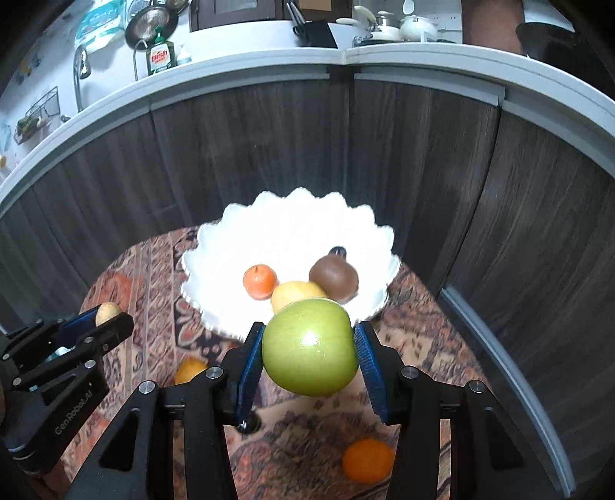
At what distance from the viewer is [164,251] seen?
402mm

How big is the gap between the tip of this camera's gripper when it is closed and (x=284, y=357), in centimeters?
4.3

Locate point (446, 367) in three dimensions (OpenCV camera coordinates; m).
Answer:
(0.160, 0.122, 0.228)

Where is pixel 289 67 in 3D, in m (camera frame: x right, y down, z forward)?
(-0.046, -0.420, 0.376)

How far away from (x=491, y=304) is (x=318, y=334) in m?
0.348

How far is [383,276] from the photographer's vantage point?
27.9cm

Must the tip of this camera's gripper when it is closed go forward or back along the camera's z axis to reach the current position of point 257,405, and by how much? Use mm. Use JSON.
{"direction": "forward", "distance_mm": 89}

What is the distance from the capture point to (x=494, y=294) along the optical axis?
281mm

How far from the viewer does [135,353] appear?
250 mm

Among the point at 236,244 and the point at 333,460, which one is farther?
the point at 236,244

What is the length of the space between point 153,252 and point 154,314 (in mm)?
162

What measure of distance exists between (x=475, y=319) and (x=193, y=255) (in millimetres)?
462

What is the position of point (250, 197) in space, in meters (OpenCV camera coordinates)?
(-0.149, -0.167, 0.560)

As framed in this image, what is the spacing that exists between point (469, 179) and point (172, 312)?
1.553 ft

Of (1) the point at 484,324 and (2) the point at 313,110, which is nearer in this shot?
(1) the point at 484,324

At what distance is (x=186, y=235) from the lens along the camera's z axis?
17.12 inches

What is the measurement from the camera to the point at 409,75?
10.71 inches

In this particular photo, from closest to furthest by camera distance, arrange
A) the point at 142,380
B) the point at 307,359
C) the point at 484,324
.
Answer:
the point at 307,359 → the point at 142,380 → the point at 484,324

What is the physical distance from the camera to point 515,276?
0.237 m

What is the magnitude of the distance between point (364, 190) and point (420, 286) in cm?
31.3

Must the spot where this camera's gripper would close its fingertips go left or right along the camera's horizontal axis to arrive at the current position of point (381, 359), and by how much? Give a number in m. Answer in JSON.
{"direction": "right", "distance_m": 0.024}

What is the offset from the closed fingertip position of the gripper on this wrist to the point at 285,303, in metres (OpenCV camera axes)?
(-0.029, 0.005, 0.123)

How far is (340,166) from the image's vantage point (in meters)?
0.595

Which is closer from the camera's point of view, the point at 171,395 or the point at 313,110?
the point at 171,395

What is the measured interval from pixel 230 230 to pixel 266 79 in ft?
1.103

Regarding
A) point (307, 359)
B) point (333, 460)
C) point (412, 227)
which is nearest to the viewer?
point (307, 359)

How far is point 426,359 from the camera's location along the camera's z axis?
24.1cm
